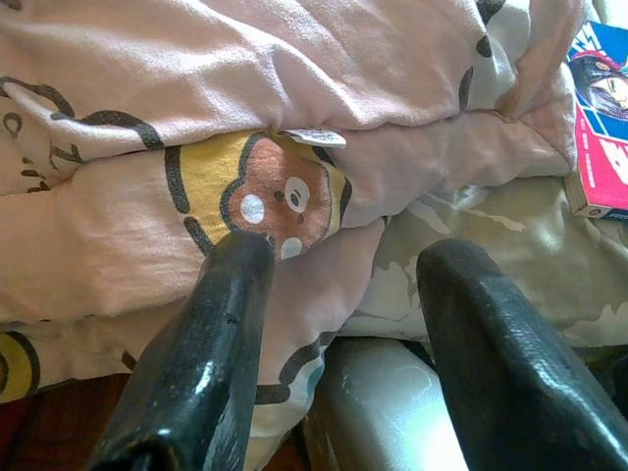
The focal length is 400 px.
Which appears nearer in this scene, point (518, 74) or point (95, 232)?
point (95, 232)

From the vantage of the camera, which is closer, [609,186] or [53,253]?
[53,253]

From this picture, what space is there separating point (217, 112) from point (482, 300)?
96mm

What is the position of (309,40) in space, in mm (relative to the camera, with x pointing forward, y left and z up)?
(145, 1, 75)

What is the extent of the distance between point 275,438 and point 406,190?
14.7 cm

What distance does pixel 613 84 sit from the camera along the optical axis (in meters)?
0.272

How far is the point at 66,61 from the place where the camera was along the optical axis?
118 mm

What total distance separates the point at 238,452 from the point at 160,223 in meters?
0.077

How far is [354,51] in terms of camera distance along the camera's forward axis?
0.154 metres

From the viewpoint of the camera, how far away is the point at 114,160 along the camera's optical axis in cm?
12.1

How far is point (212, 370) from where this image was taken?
57 millimetres

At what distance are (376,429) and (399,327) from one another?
6.9cm

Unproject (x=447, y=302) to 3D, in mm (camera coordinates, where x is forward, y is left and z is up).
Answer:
(83, -28, -13)

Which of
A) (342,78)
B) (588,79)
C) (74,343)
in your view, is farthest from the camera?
(588,79)

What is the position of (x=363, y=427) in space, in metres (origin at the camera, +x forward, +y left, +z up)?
(0.203, -0.026, -0.095)

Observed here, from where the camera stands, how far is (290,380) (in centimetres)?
20.0

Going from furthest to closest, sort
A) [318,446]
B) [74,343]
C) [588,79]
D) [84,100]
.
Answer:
1. [588,79]
2. [318,446]
3. [74,343]
4. [84,100]

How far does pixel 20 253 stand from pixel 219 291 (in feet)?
0.376

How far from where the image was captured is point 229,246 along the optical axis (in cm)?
10.0

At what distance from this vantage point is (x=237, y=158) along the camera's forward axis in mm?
130

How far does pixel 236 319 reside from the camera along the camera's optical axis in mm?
66

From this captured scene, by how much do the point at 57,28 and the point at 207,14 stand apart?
0.146 ft

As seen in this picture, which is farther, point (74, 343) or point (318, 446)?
point (318, 446)
